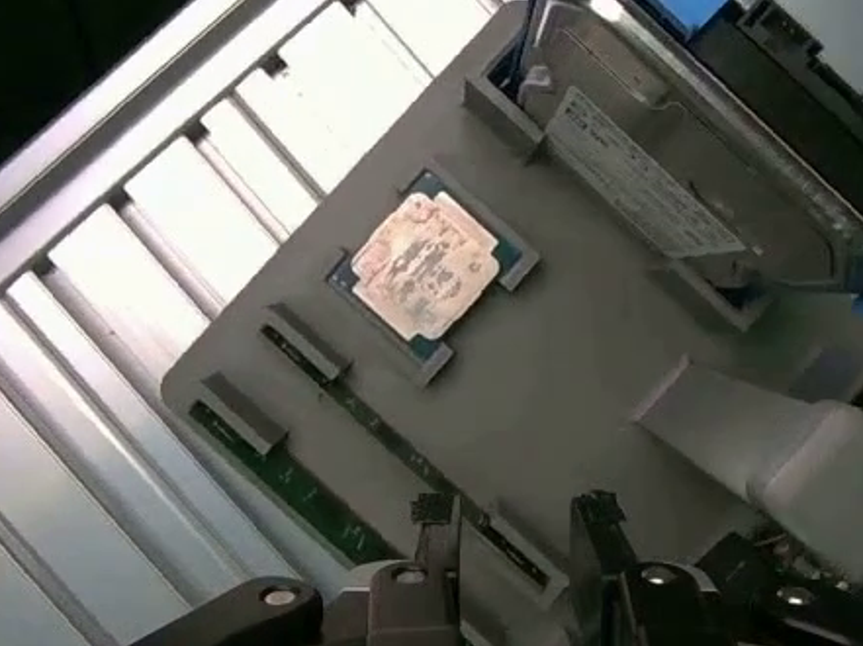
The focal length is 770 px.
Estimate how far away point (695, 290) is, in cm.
26.1
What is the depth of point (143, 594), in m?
0.298
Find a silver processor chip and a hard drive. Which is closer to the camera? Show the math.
Silver processor chip: pixel (425, 265), depth ≈ 27.9 cm
Hard drive: pixel (721, 138), depth ≈ 15.6 cm
Comparison: 15.6 < 27.9
Answer: hard drive
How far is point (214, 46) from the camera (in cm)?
29.9
